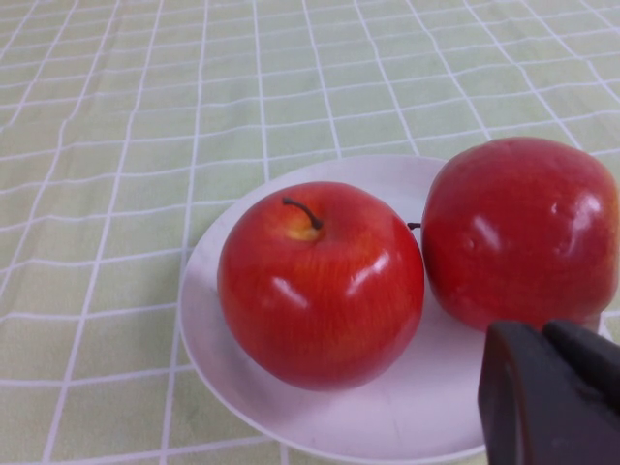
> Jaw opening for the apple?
roughly 3.1 inches
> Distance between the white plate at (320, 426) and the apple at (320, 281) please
roughly 2.7 inches
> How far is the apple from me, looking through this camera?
roughly 7.9 inches
